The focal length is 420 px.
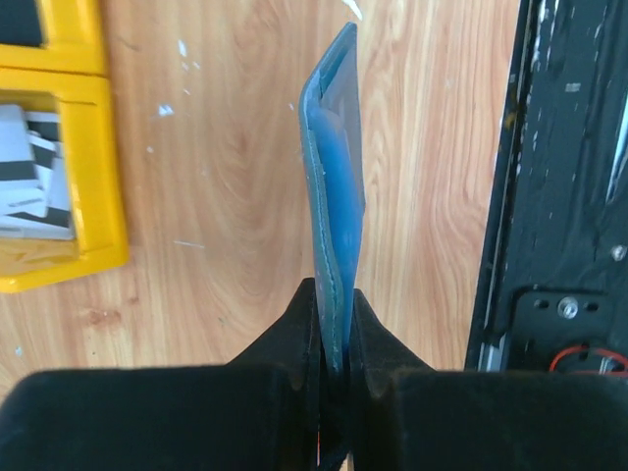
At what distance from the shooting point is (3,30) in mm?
274

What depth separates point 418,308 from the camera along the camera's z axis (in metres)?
0.309

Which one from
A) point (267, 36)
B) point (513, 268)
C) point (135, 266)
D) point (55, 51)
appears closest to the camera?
point (55, 51)

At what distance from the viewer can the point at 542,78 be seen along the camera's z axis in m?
0.260

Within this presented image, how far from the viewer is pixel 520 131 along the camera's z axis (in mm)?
271

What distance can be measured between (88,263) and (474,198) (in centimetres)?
25.5

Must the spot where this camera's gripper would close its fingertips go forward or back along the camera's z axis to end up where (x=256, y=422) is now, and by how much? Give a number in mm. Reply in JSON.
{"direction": "back", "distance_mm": 113}

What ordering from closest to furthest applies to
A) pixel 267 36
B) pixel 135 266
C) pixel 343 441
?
pixel 343 441
pixel 267 36
pixel 135 266

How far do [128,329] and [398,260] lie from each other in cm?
21.6

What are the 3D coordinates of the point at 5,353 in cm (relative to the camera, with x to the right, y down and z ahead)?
(-24.8, 9.6, 35.4)

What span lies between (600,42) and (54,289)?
0.418 m

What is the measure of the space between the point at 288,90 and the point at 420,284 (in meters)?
0.162

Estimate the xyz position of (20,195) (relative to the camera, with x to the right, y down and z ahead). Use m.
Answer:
(-0.199, -0.027, 0.298)

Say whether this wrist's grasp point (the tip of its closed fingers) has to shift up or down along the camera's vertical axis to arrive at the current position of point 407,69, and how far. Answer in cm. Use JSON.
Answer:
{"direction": "up", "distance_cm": 12.6}

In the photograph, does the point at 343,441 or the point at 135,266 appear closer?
the point at 343,441

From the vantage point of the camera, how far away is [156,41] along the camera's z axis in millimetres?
279

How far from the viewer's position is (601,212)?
0.274 metres

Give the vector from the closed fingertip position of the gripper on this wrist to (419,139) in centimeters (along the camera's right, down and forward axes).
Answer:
(6.1, -8.4, 12.9)

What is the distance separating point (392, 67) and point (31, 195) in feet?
0.841

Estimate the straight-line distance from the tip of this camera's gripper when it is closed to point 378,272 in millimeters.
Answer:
161

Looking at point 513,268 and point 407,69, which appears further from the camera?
point 513,268

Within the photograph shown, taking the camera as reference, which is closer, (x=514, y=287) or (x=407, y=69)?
(x=407, y=69)

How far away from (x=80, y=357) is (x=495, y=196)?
0.341 m

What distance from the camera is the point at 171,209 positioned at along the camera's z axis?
308 millimetres

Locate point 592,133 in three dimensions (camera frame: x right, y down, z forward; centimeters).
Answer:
(18.2, -6.7, 26.4)

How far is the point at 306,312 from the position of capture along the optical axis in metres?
0.113

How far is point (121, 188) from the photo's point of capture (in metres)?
0.308
